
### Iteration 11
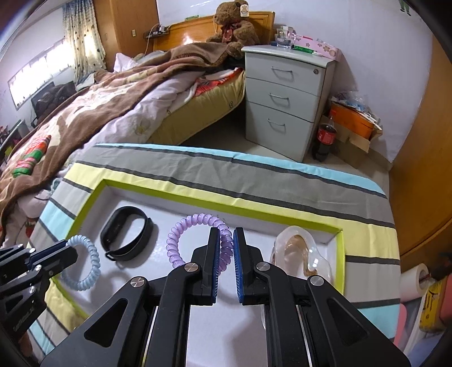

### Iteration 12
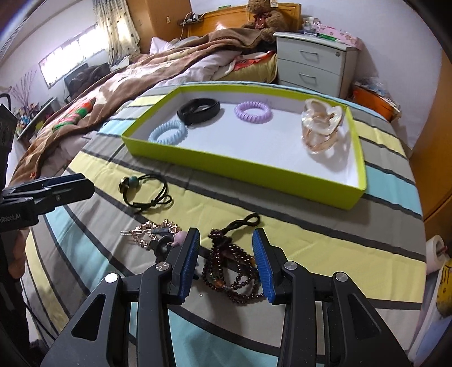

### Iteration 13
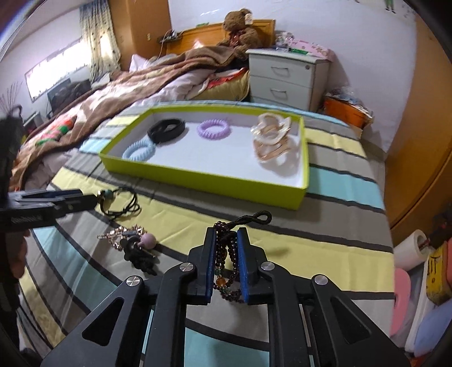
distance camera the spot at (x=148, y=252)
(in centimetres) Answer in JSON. {"result_cm": 13.8}
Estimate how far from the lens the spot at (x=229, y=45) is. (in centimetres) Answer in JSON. {"result_cm": 89.6}
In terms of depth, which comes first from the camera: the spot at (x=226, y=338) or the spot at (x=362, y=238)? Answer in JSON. {"result": "spot at (x=226, y=338)"}
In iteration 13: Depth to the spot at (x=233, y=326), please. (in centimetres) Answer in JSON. {"result_cm": 10.1}
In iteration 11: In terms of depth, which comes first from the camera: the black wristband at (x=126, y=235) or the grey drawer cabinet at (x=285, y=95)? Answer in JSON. {"result": "black wristband"}
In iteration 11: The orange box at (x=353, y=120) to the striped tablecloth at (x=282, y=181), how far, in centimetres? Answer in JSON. {"result_cm": 88.6}
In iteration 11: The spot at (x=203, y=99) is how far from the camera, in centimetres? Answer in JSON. {"result_cm": 68.9}
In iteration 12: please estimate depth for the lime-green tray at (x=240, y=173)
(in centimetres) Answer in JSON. {"result_cm": 15.0}
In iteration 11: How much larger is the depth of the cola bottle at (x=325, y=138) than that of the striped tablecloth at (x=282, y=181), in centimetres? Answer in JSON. {"result_cm": 57.1}
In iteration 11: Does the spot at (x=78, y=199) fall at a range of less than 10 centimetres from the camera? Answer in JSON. {"result": false}
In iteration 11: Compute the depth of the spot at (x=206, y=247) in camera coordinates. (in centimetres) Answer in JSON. {"result_cm": 9.7}
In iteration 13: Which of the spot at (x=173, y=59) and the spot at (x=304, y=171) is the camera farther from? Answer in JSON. {"result": "spot at (x=173, y=59)"}
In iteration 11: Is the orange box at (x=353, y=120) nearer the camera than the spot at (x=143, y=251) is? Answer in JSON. {"result": false}
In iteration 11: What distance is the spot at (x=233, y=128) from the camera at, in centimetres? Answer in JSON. {"result_cm": 109.8}
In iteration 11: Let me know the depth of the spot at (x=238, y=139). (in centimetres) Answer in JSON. {"result_cm": 104.4}
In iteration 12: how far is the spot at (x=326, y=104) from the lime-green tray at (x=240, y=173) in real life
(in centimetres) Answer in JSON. {"result_cm": 15.4}
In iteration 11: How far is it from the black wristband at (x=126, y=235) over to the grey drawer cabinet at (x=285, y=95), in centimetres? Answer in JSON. {"result_cm": 81.2}
